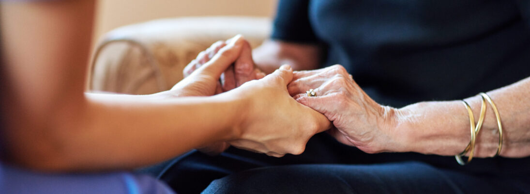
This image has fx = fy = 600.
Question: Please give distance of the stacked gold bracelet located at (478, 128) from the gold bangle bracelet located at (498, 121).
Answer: 18mm

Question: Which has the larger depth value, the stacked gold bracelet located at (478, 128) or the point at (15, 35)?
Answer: the stacked gold bracelet located at (478, 128)

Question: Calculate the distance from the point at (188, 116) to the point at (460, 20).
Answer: 318mm

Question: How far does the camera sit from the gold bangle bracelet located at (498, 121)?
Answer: 544mm

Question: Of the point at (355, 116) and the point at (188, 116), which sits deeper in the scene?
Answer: the point at (355, 116)

